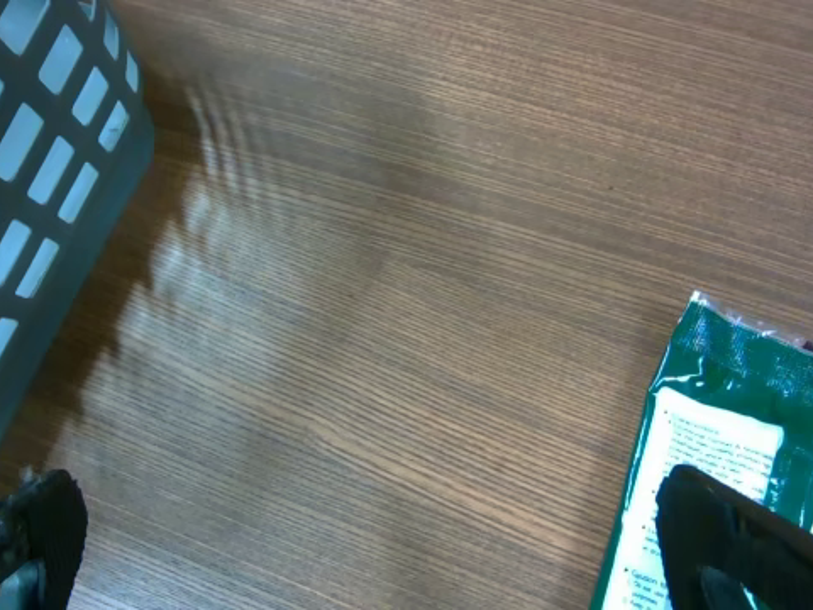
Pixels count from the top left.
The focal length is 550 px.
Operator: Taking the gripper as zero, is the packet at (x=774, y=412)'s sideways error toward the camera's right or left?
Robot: right
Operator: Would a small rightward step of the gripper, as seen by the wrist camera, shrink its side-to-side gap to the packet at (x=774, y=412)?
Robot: yes
